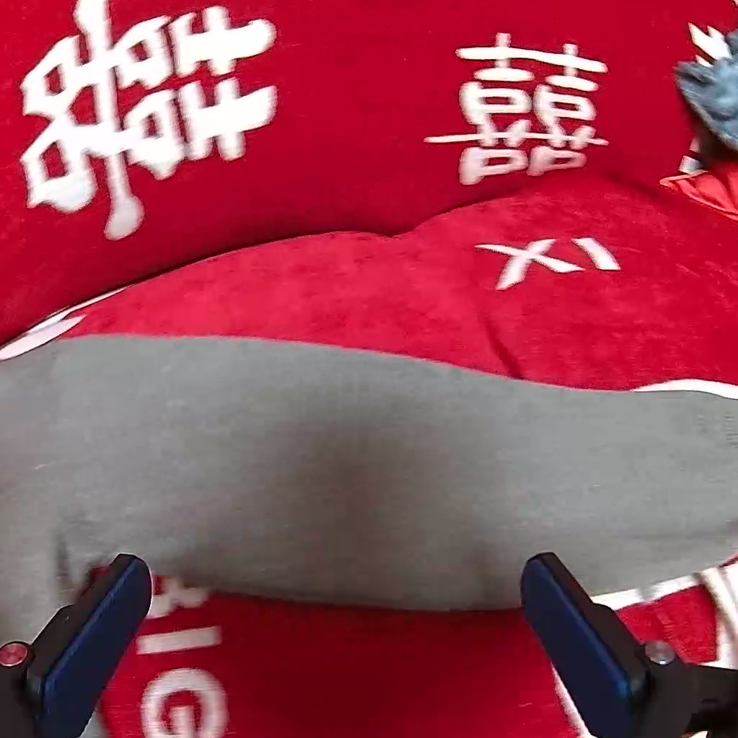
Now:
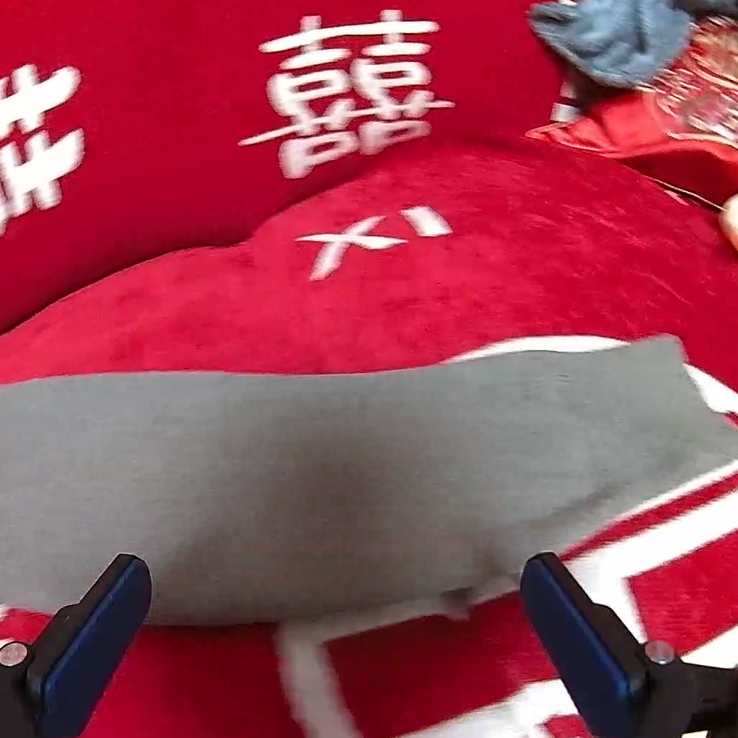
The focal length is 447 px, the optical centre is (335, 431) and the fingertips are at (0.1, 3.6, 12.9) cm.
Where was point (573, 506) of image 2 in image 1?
[737, 521]
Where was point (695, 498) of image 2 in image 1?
out of view
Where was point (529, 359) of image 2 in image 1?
[705, 398]
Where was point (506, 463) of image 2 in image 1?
[688, 480]
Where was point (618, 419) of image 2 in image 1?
out of view
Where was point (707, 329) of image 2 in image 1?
out of view
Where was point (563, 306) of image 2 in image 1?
[717, 356]
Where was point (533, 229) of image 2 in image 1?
[686, 279]
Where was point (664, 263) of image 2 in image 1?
out of view
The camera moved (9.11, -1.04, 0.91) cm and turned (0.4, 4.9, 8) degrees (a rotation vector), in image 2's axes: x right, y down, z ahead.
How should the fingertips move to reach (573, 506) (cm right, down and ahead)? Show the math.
Same point in image 1: (737, 521)
Lens distortion: too large to triangulate
Estimated depth ≈ 14.8 cm
Right of the camera ≈ 8.9 cm
Down from the camera ≈ 2.8 cm
From the fingertips = (right, down, depth) − fingertips = (8.9, 2.8, 14.8) − (0.1, 3.6, 12.9) = (8.8, -0.8, 1.9) cm
Between the fingers? no
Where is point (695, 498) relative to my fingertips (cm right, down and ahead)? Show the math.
Same point in image 1: out of view, so can't triangulate
Estimated depth ≈ 13.8 cm
Right of the camera ≈ 14.9 cm
Down from the camera ≈ 2.8 cm
From the fingertips = (right, down, depth) − fingertips = (14.9, 2.8, 13.8) − (0.1, 3.6, 12.9) = (14.8, -0.8, 0.9) cm
Between the fingers? no
